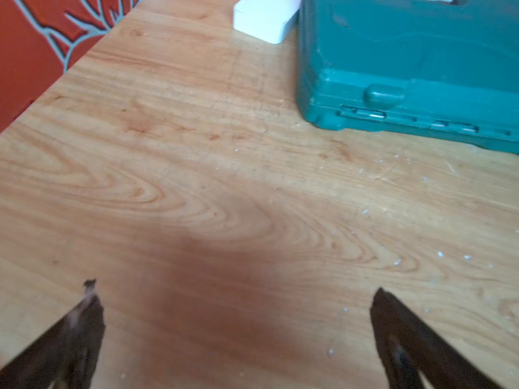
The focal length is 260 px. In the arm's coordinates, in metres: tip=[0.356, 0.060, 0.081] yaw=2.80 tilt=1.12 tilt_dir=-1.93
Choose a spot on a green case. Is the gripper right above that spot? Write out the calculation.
Green case: pixel (435, 58)
Spot straight below the gripper: (225, 329)
Gap right in the picture ≈ 0.168 m
Gap up in the picture ≈ 0.172 m
Picture right, in the arm's axes = (cos(yaw), sin(yaw)) = (cos(2.80), sin(2.80)) = (-0.942, 0.335)
Picture up, in the arm's axes = (-sin(yaw), cos(yaw)) = (-0.335, -0.942)
Move = gap right × picture right + gap up × picture up = 0.168 × (-0.942, 0.335) + 0.172 × (-0.335, -0.942) = (-0.216, -0.106) m
Target = tip + move = (0.356, 0.060) + (-0.216, -0.106) = (0.140, -0.046) m
Distance to move = √((-0.216)² + (-0.106)²) = 0.241 m
Lined up (within 0.02 m)? 0.241 ≥ 0.02, so no
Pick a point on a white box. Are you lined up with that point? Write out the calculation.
White box: pixel (269, 11)
Spot straight below the gripper: (225, 329)
Gap right in the picture ≈ 0.050 m
Gap up in the picture ≈ 0.307 m
Picture right, in the arm's axes = (cos(yaw), sin(yaw)) = (cos(2.80), sin(2.80)) = (-0.942, 0.335)
Picture up, in the arm's axes = (-sin(yaw), cos(yaw)) = (-0.335, -0.942)
Move = gap right × picture right + gap up × picture up = 0.050 × (-0.942, 0.335) + 0.307 × (-0.335, -0.942) = (-0.150, -0.272) m
Target = tip + move = (0.356, 0.060) + (-0.150, -0.272) = (0.206, -0.212) m
Distance to move = √((-0.150)² + (-0.272)²) = 0.311 m
Lined up (within 0.02 m)? 0.311 ≥ 0.02, so no
